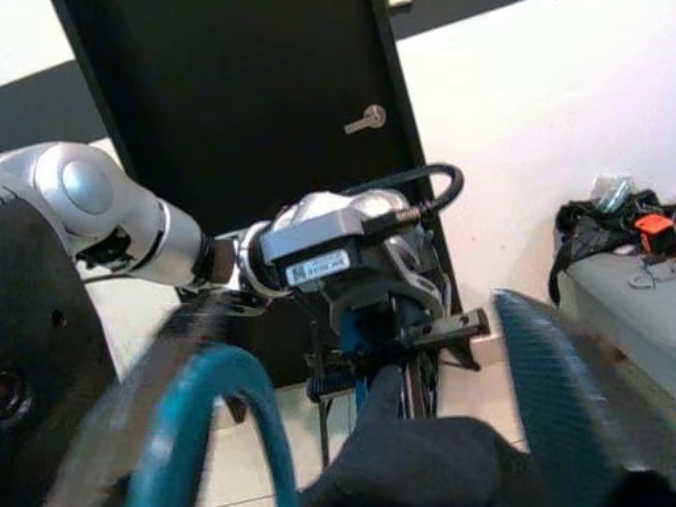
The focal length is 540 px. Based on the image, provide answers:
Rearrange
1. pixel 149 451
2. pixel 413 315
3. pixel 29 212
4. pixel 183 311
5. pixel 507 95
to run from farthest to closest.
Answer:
1. pixel 507 95
2. pixel 413 315
3. pixel 29 212
4. pixel 183 311
5. pixel 149 451

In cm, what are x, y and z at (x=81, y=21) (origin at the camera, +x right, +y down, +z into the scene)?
(-59.2, -53.4, 117.7)

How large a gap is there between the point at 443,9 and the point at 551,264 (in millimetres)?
656

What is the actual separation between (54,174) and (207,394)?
10.59 inches

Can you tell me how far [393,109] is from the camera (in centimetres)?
123.0

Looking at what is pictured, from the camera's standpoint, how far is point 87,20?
3.913 ft

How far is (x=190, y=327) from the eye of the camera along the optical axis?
87 mm

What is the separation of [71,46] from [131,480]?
1.346 m

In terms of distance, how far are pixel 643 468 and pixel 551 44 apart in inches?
49.94

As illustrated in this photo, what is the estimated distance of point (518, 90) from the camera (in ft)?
3.912

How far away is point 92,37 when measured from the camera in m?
1.204

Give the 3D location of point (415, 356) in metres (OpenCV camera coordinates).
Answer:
(0.046, 0.060, 0.318)

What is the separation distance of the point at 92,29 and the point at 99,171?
1.088 meters

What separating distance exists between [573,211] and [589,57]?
0.341 meters

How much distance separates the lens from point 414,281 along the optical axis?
0.337m

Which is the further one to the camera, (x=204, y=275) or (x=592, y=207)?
(x=592, y=207)

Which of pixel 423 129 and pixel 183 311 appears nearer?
pixel 183 311

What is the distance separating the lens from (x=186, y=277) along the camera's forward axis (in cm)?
40.2

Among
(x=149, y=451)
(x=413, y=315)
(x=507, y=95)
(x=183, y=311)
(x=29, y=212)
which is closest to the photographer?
(x=149, y=451)

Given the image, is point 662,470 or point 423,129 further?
point 423,129

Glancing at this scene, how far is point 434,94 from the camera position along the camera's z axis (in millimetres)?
1206

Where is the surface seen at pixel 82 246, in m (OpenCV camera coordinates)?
(-0.156, -0.004, 0.317)

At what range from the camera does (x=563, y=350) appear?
8.5 cm
